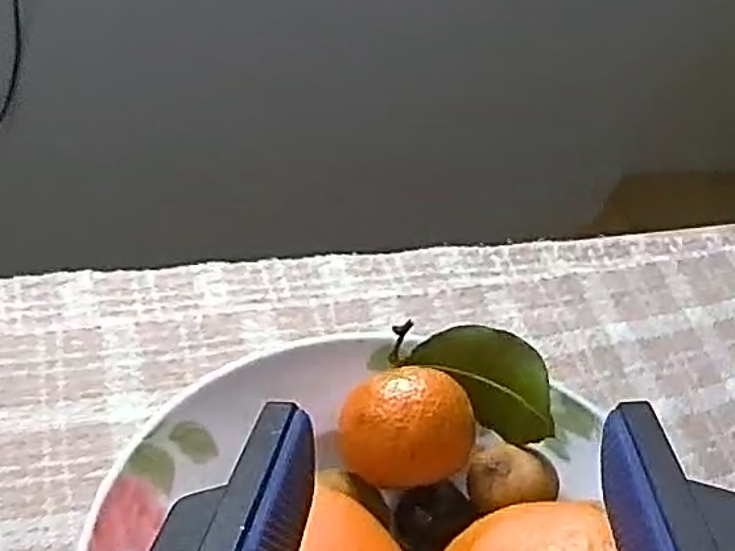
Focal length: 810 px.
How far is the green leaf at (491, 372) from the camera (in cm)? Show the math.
True span ≈ 4.3 cm
Edge pixels: (443, 331), (554, 426)
Apparent span = √((554 − 443)² + (426 − 331)²) = 146 px
Distance from the camera = focal length × true span ÷ apparent span = 810 × 4.3 ÷ 146 = 23.9 cm
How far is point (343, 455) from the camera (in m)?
0.212
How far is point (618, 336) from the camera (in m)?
0.326
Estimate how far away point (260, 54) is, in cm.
55.8
